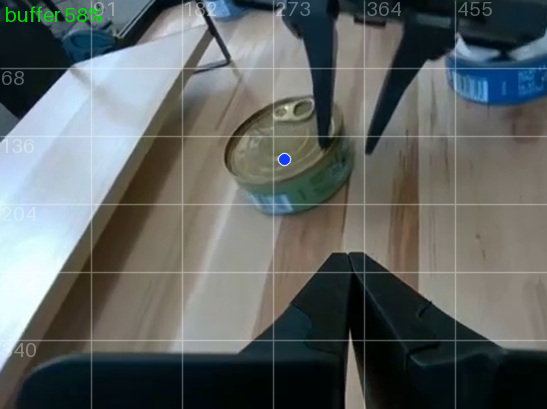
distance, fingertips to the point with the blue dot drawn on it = 0.16 m
